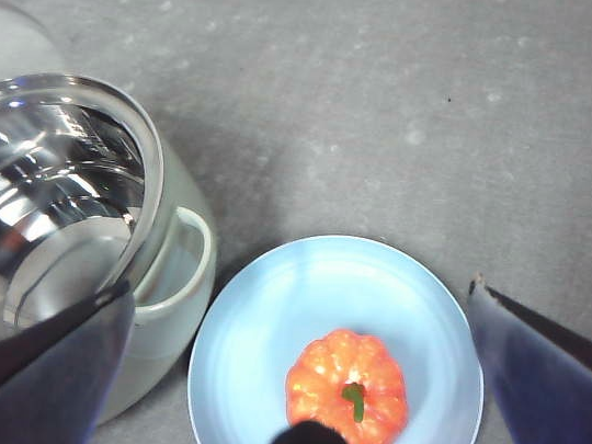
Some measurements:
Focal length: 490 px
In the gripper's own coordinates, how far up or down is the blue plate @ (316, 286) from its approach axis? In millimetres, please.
Down: 134 mm
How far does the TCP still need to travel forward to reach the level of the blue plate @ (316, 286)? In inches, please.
8.8 in
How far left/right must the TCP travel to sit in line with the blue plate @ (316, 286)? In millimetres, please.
Right: 12 mm
